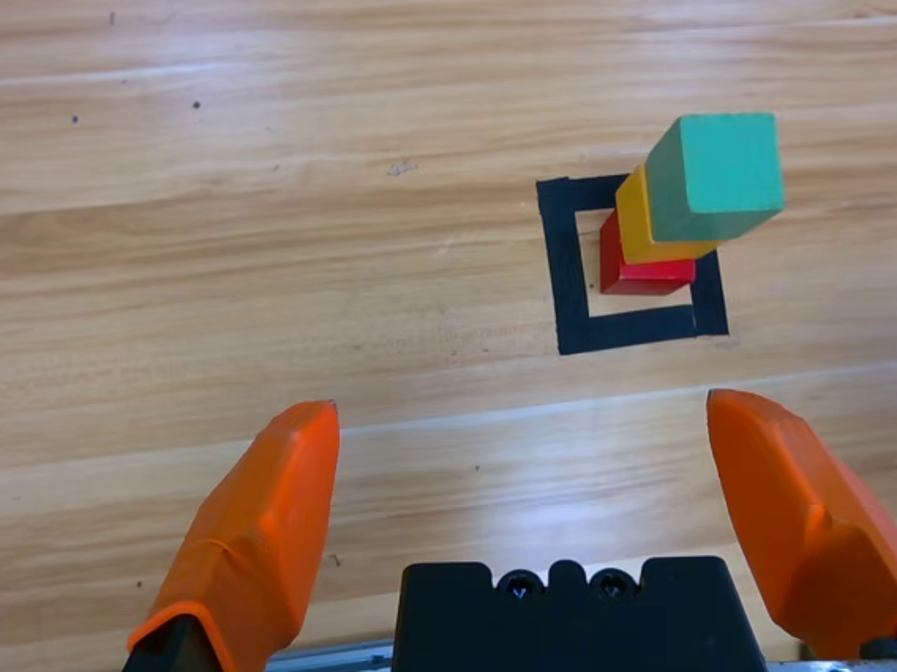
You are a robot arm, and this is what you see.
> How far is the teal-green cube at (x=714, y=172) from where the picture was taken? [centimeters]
24.5cm.
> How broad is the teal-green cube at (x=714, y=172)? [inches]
2.1in.
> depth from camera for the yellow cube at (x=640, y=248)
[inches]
11.7in.
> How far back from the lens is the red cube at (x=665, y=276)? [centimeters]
32.3cm.
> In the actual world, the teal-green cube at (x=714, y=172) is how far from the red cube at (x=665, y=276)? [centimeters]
8.3cm.
